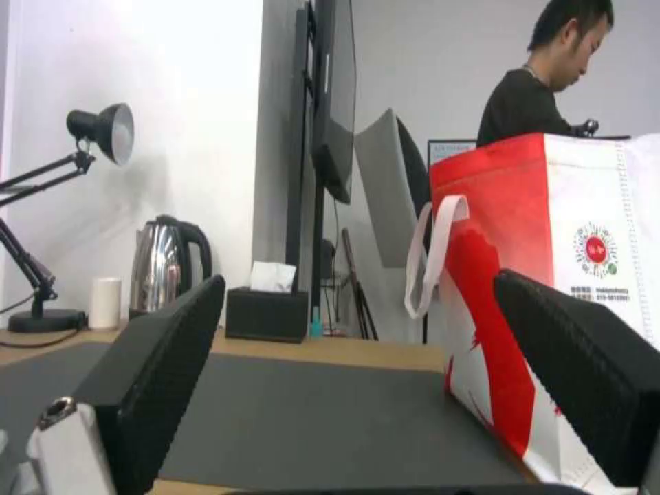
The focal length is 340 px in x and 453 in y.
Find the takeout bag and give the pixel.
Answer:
(549, 276)

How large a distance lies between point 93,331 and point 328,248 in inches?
58.47

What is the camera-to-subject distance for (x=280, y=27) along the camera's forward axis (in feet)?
3.736

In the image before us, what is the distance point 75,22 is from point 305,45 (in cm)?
73.3

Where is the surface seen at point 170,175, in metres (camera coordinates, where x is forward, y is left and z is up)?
(1.013, 0.485, 0.163)

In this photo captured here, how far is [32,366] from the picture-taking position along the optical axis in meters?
0.570

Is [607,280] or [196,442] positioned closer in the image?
[607,280]

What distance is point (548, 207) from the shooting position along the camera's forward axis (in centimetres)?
34.6

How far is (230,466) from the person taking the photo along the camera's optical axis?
1.159ft

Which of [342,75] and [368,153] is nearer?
[342,75]

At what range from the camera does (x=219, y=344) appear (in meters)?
0.806

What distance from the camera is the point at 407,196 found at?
1.784 metres

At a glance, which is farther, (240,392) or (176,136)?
(176,136)

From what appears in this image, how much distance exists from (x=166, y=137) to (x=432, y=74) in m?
2.782

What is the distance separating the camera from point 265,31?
1020mm

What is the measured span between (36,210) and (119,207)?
29.0 cm

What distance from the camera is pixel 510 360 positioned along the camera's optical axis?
36.3 cm

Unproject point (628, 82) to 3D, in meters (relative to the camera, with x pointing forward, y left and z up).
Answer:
(2.908, -2.582, 1.081)
